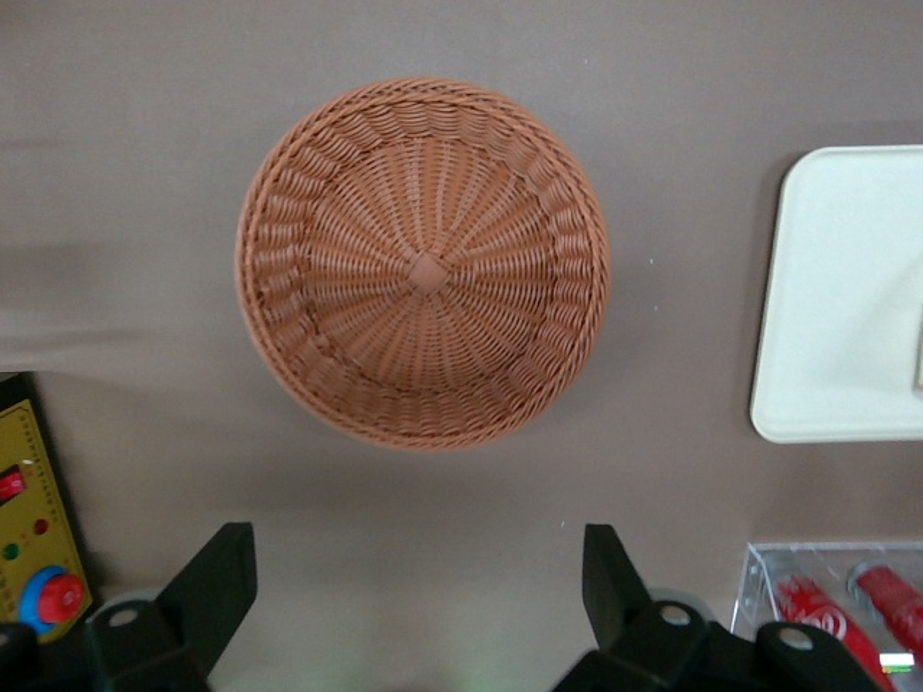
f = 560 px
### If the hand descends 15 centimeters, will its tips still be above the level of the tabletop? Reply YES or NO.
YES

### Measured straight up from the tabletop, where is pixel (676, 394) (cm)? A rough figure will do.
0

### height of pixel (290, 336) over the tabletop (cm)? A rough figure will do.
4

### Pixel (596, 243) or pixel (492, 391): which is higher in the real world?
pixel (596, 243)

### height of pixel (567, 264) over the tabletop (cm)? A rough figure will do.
3

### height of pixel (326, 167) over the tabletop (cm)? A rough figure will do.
2

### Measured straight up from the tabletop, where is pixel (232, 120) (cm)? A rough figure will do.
0

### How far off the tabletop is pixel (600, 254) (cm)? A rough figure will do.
6

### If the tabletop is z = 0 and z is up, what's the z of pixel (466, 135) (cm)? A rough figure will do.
2

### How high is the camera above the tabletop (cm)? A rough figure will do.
49

